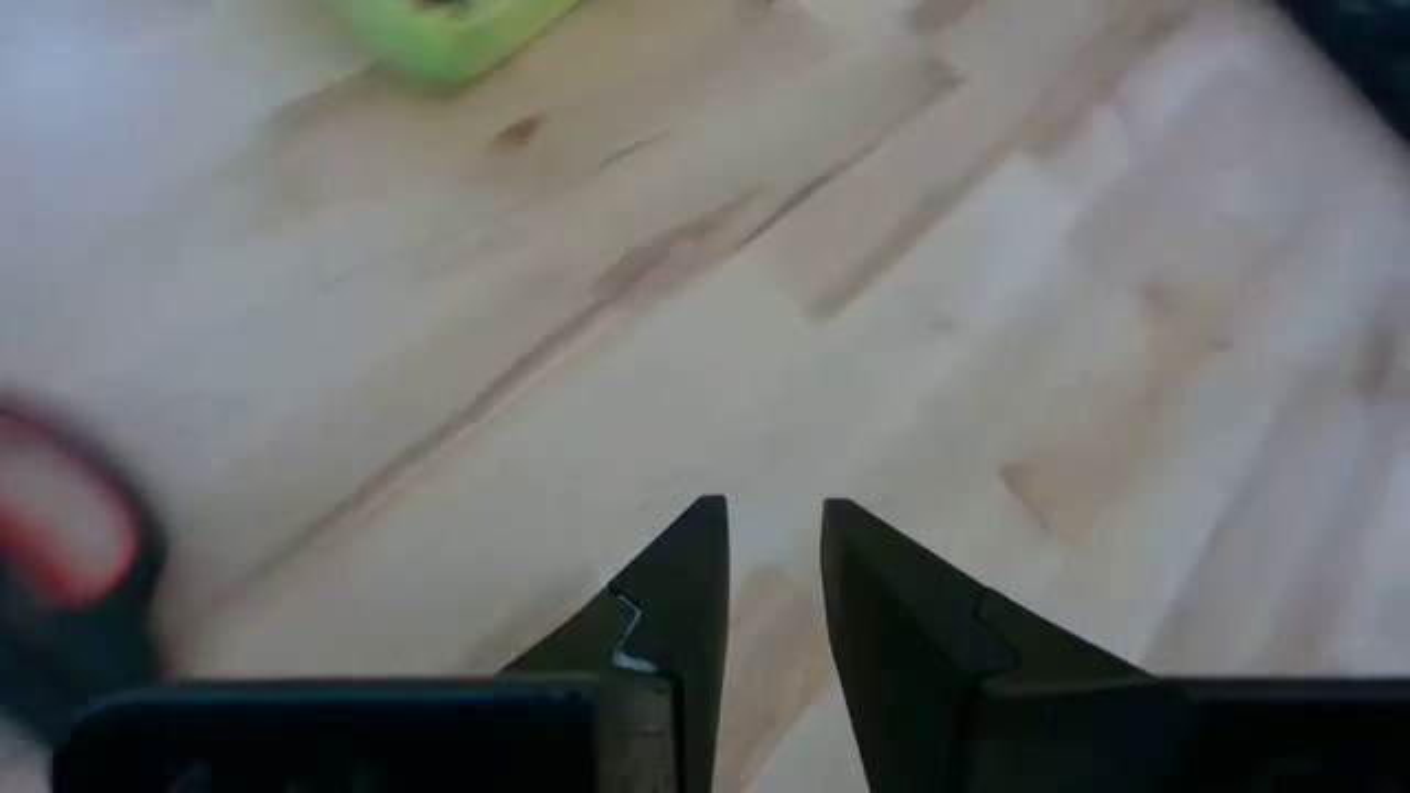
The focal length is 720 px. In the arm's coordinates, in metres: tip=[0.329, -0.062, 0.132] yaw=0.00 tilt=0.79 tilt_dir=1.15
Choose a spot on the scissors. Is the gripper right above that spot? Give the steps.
Scissors: pixel (137, 547)
Where the gripper would land: (590, 600)
Offset right in the image ≈ -0.118 m
Offset up in the image ≈ 0.009 m
Image right, in the arm's axes = (cos(yaw), sin(yaw)) = (cos(0.00), sin(0.00)) = (1.000, 0.000)
Image up, in the arm's axes = (-sin(yaw), cos(yaw)) = (0.000, 1.000)
Move = offset right × image right + offset up × image up = -0.118 × (1.000, 0.000) + 0.009 × (0.000, 1.000) = (-0.118, 0.009) m
Goal = tip + move = (0.329, -0.062) + (-0.118, 0.009) = (0.211, -0.053) m
Distance to move = √((-0.118)² + 0.009²) = 0.118 m
Lined up (within 0.02 m)? 0.118 ≥ 0.02, so no
